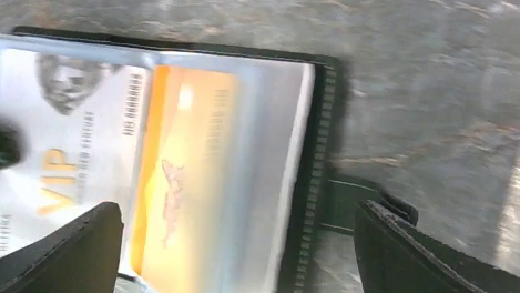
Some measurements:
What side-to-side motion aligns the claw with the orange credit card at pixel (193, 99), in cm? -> Left by 1.6 cm.
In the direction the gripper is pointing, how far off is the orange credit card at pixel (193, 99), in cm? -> 4.6 cm.
